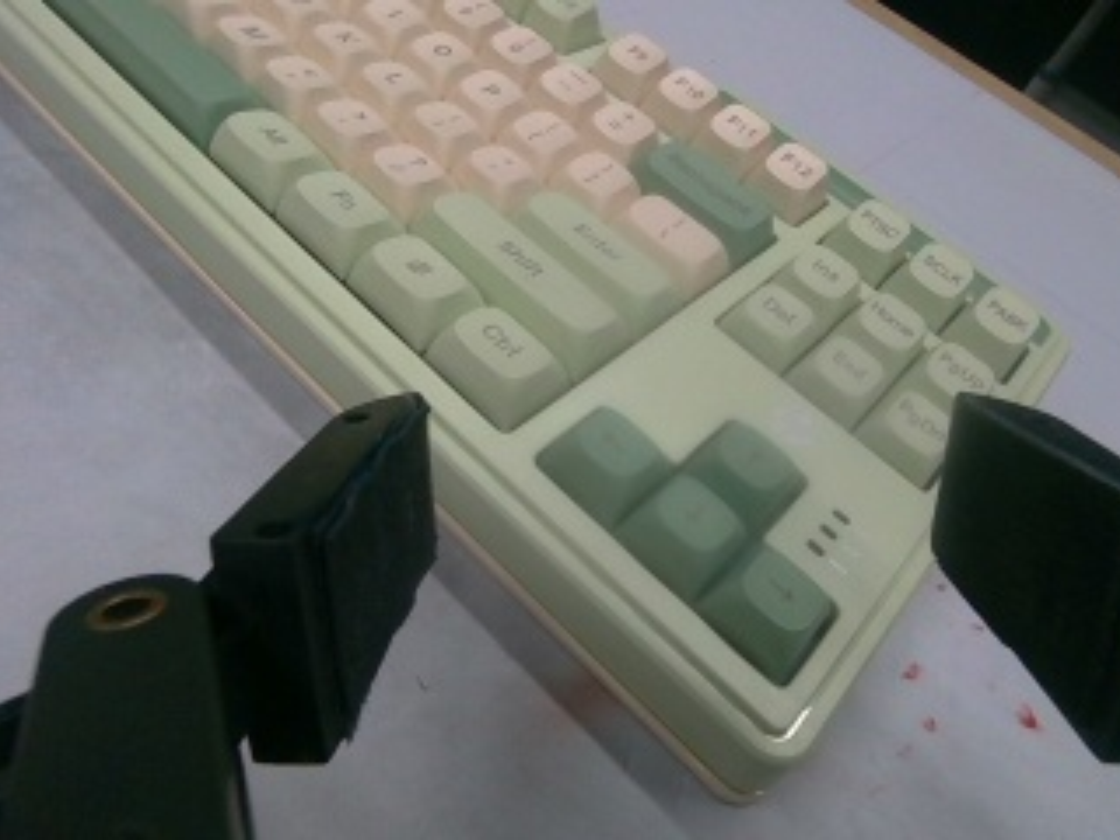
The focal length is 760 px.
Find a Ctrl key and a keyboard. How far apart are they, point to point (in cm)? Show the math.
Ctrl key: at (488, 358), depth ≈ 14.0 cm
Keyboard: at (516, 229), depth ≈ 16.3 cm
Gap across the image ≈ 3.0 cm
Depth gap = 16.3 − 14.0 = 2.3 cm
Straight-line distance = √(gap across the image² + depth gap²) = √(3.0² + 2.3²) = 3.8 cm
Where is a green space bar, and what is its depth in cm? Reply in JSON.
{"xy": [208, 78], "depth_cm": 16.6}
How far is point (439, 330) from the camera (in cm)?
14.6
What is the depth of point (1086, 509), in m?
0.075
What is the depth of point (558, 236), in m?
0.165
